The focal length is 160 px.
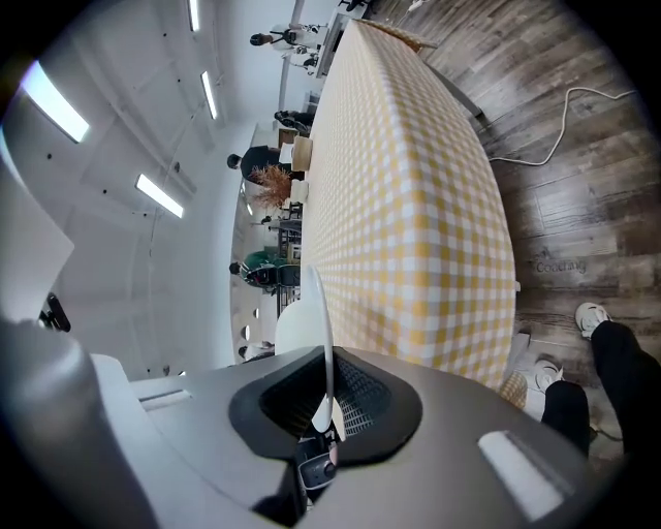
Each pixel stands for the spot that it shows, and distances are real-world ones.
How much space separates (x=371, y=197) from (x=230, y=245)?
4.026m

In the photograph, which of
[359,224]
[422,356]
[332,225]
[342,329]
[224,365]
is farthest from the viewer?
[224,365]

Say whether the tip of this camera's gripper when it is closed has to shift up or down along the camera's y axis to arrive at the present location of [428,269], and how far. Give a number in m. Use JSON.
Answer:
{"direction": "up", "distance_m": 0.052}

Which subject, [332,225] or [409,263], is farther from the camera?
[332,225]

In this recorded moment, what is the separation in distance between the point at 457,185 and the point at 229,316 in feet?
13.432

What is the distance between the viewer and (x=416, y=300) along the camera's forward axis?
0.102 m

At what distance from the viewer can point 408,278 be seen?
110 mm

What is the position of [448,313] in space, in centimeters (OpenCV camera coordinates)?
(8.9, 3.5, 9.9)

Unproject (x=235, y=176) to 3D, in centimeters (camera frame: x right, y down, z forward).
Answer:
(-256.9, -247.3, 349.3)

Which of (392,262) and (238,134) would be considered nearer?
(392,262)

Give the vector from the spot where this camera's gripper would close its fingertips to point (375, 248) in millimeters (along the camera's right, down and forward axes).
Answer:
(52, -72, 47)

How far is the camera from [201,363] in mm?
2778

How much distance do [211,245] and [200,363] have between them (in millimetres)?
2903

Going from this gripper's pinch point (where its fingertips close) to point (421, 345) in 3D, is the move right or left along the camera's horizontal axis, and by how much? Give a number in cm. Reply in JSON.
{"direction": "right", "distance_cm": 7.2}

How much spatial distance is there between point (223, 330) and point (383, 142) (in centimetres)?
420.0

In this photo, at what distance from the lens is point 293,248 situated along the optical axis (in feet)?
8.574

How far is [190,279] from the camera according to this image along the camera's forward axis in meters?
2.933

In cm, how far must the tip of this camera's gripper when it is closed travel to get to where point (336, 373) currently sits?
2.5

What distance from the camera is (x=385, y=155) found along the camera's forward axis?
129 mm

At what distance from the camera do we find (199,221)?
3.125 meters

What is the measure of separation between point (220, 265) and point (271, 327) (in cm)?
262.1

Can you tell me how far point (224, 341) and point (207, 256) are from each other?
204.0 cm

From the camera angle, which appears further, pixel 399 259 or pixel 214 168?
pixel 214 168

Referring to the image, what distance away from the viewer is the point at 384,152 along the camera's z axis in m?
0.130

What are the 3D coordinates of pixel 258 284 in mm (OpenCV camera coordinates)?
(-1058, 256, 2161)

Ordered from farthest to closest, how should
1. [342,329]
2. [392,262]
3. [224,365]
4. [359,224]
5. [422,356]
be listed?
[224,365]
[342,329]
[359,224]
[392,262]
[422,356]

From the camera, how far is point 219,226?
3285 mm
